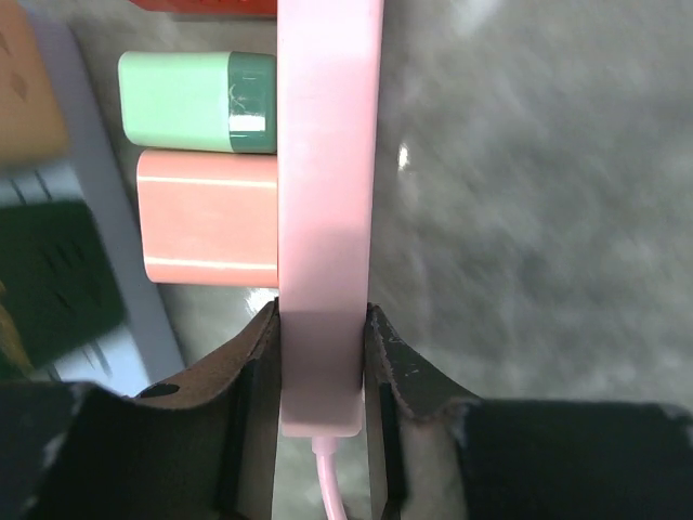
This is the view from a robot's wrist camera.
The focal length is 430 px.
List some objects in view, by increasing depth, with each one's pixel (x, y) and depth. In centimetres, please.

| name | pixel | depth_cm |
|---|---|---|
| green plastic bottle | [220, 101] | 11.6 |
| orange box | [207, 218] | 12.8 |
| orange box | [33, 128] | 13.8 |

